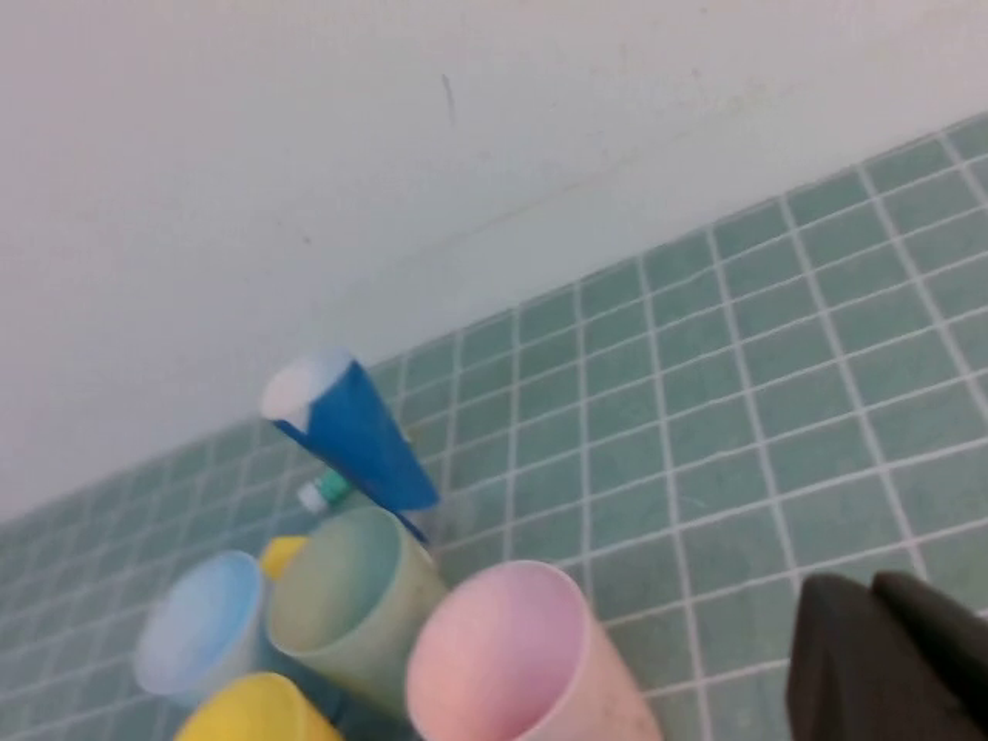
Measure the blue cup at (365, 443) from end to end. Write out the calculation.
Physical size ≈ 11.3 cm
Endpoints: (288, 366), (428, 506)
Size in pixels = √((428 - 288)² + (506 - 366)²) = 198 px
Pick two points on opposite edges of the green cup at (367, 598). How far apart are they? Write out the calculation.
Physical size ≈ 7.2 cm
Endpoints: (326, 677), (405, 528)
Size in pixels = √((405 - 326)² + (677 - 528)²) = 169 px
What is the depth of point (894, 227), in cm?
54.5
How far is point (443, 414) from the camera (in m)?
0.64
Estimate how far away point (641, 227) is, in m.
0.65
